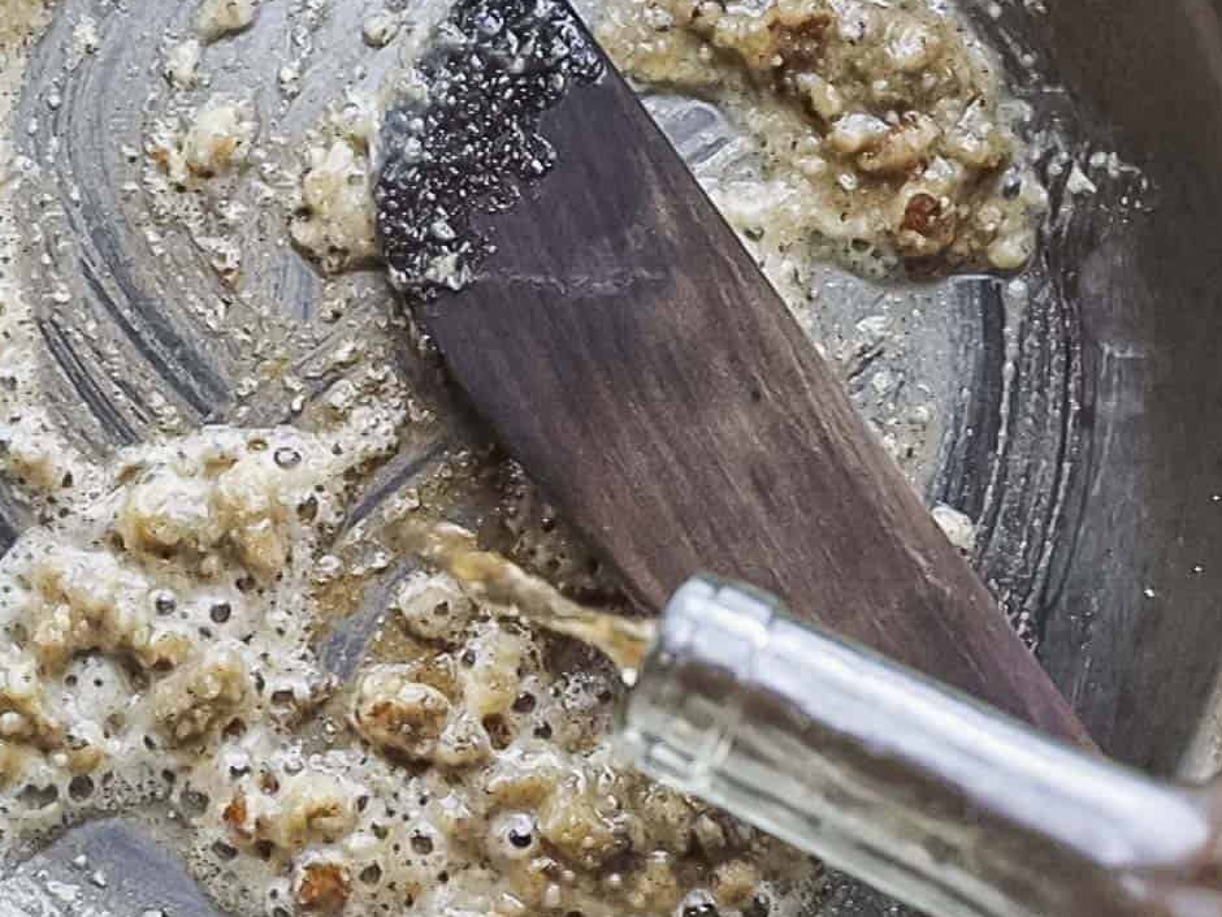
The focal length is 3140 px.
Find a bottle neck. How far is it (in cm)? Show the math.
Pixel: (898, 781)
Edges: (648, 660), (1117, 882)
Size in pixels = √((1117 - 648)² + (882 - 660)²) = 519 px
Physical size ≈ 6.9 cm
Depth = focal length · physical size / size in pixels = 3140 · 6.9 / 519 = 41.7 cm
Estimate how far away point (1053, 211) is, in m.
0.62
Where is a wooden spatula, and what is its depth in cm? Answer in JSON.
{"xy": [668, 372], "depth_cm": 57.7}
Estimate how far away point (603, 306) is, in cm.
57.7
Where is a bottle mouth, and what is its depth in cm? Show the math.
Pixel: (694, 683)
Edges: (657, 778), (733, 584)
Size in pixels = √((733 - 657)² + (778 - 584)²) = 208 px
Physical size ≈ 2.7 cm
Depth = focal length · physical size / size in pixels = 3140 · 2.7 / 208 = 40.8 cm
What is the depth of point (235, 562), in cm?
59.0
